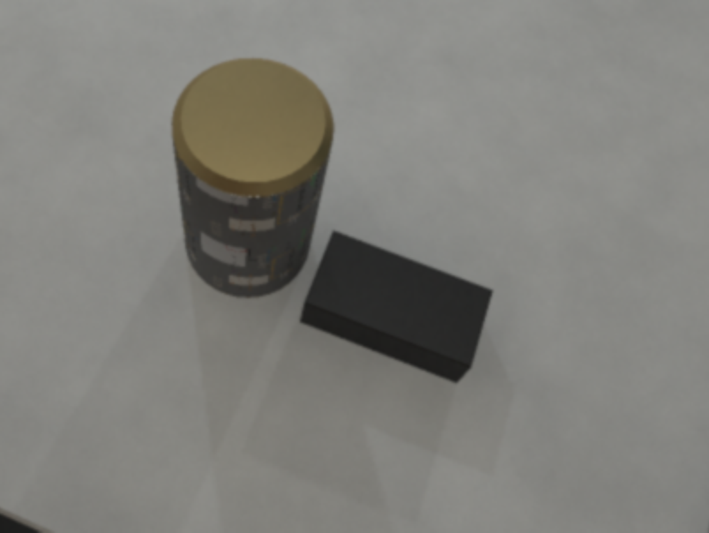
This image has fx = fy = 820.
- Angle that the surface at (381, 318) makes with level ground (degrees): 0°
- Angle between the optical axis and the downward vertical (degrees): 24°
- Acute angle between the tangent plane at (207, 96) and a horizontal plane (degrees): 0°
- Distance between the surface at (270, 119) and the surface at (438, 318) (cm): 14 centimeters
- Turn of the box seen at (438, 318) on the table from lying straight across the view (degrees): 19°
